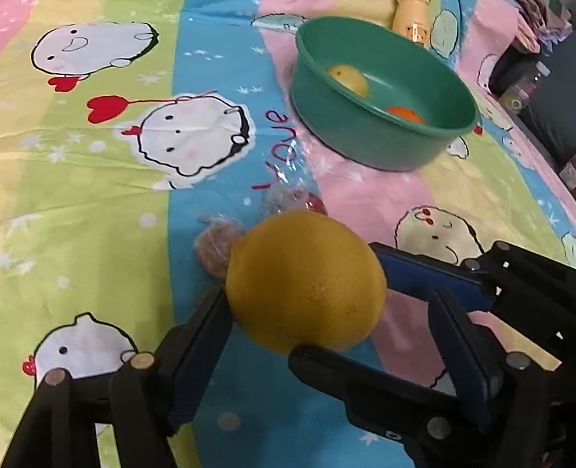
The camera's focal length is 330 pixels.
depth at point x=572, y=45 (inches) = 21.2
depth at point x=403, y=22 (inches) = 17.8
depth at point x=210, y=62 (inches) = 13.1
